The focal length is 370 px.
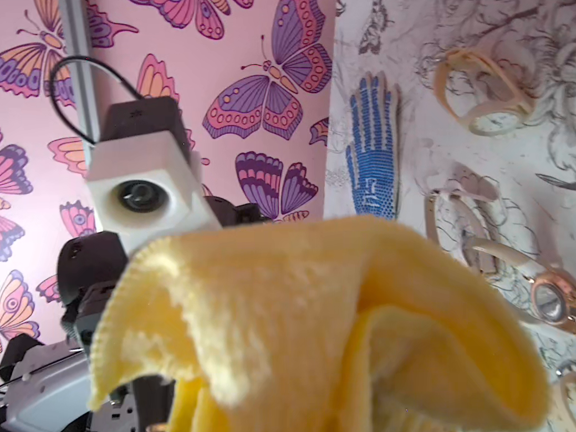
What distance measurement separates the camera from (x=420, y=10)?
0.327m

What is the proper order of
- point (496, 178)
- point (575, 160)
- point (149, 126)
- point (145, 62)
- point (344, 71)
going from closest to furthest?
point (149, 126) < point (575, 160) < point (496, 178) < point (344, 71) < point (145, 62)

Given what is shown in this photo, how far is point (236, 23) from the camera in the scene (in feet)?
1.902

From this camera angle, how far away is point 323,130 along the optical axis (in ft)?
2.290

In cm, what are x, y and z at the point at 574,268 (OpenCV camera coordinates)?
(16.1, 2.6, 21.8)

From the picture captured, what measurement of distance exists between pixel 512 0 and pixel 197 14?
0.474 meters

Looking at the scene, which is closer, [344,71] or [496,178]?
[496,178]

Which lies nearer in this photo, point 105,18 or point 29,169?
point 105,18

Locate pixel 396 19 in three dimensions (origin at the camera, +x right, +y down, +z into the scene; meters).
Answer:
(0.111, -0.191, 0.367)

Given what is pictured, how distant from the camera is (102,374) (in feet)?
0.234

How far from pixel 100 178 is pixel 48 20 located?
22.00 inches

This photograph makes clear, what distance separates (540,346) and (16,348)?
1.386 ft

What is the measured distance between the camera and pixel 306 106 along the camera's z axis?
2.197ft

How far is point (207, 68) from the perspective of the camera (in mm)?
603

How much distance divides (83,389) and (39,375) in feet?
0.126

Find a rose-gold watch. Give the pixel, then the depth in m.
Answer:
[554,301], 0.229 m

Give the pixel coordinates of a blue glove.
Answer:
(373, 152)

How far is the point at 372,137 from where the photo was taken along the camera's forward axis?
0.437 meters

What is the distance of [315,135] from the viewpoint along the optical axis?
69.9cm
